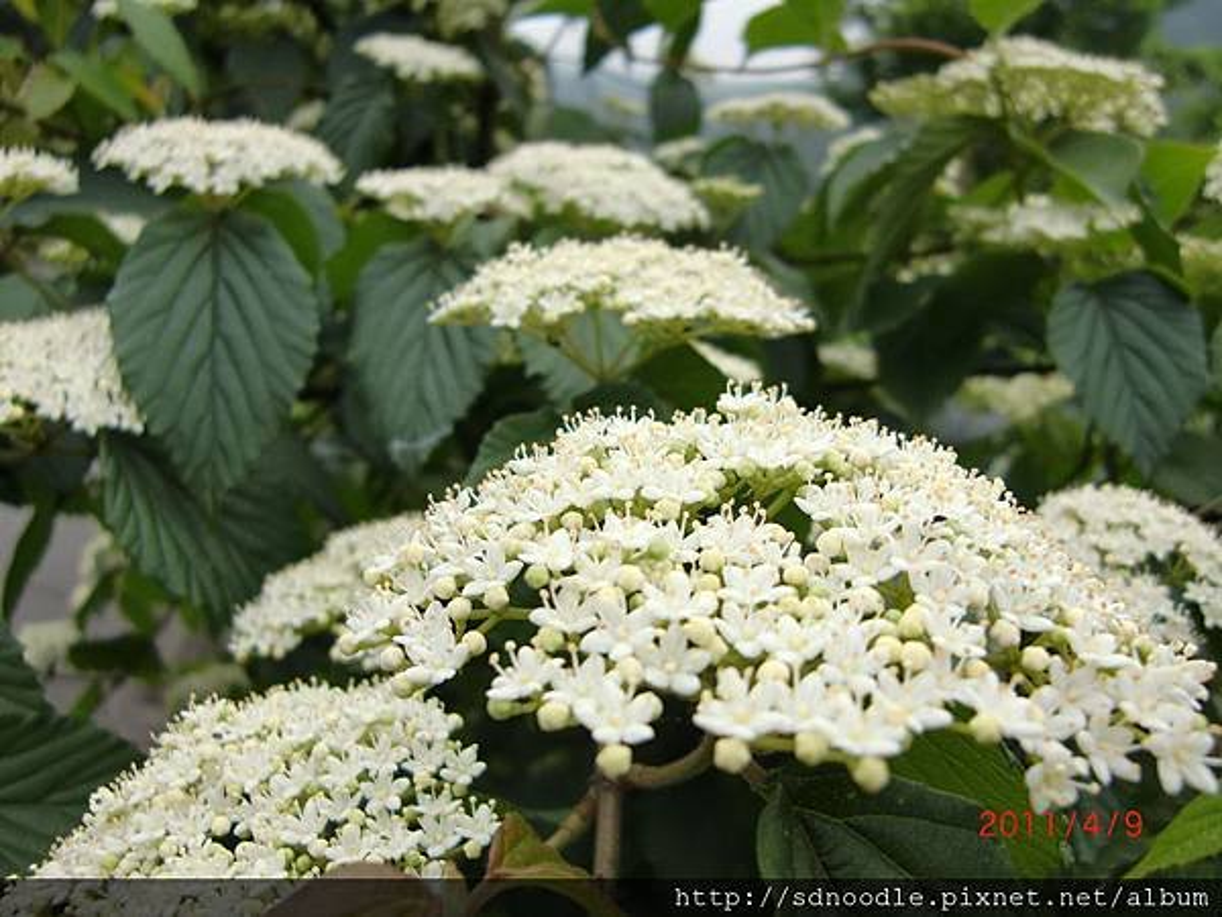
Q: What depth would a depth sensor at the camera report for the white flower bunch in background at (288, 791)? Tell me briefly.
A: Depth: 25.9 cm.
